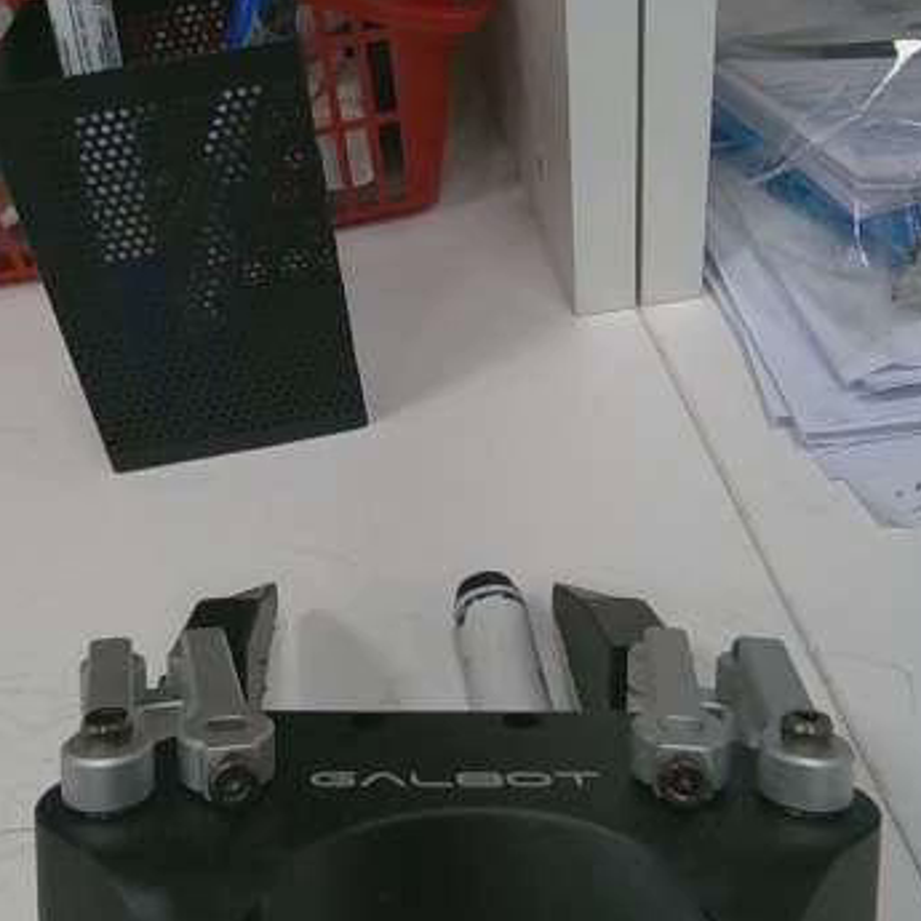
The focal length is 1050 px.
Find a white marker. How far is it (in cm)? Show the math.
Pixel: (495, 634)
Edge pixels: (461, 655), (533, 637)
Size in pixels = √((533 - 461)² + (655 - 637)²) = 74 px
Physical size ≈ 1.5 cm
Distance from the camera = focal length × physical size / size in pixels = 1050 × 1.5 / 74 = 21.3 cm
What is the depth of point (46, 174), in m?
0.236
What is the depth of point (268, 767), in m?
0.123
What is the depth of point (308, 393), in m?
0.280
